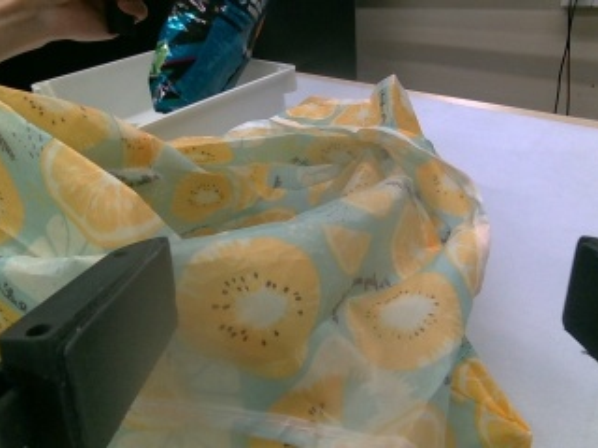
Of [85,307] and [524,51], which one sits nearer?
[85,307]

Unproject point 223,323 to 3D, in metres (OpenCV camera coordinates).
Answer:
(-0.019, 0.026, 0.106)

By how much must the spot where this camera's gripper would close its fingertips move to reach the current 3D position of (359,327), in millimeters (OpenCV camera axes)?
(5, 33, 43)

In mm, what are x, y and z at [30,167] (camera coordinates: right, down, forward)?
(-87, -19, 139)

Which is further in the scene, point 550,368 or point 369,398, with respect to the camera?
point 550,368

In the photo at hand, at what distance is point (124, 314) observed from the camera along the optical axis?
2.78 inches

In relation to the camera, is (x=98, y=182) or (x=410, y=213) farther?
(x=410, y=213)

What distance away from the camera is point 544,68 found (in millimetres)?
1284

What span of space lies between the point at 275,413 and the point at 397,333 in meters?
0.052

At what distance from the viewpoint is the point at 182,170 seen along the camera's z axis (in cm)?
22.4

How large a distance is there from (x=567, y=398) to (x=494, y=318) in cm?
5.5

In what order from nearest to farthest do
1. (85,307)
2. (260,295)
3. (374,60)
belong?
(85,307) → (260,295) → (374,60)

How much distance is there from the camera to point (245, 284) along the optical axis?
119 millimetres

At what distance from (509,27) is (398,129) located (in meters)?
1.361

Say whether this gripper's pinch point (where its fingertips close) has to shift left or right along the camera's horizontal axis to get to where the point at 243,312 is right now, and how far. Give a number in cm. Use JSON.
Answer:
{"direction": "left", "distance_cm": 3.4}

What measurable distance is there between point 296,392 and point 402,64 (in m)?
1.686

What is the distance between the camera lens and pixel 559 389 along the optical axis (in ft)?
0.620

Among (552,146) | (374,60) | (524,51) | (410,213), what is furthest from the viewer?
(374,60)

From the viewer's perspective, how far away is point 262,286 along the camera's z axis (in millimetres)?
121

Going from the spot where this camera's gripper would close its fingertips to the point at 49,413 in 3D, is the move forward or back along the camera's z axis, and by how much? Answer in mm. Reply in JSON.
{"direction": "back", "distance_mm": 53}

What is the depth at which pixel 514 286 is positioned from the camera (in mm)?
245

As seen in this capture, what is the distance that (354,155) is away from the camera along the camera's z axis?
0.259 metres

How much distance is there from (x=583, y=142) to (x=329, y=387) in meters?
0.370

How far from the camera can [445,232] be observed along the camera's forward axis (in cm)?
22.7

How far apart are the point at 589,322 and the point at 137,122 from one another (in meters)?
0.602

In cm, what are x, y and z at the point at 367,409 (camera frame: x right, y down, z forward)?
(2.2, 6.1, 13.1)

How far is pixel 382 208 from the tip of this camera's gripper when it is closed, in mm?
68
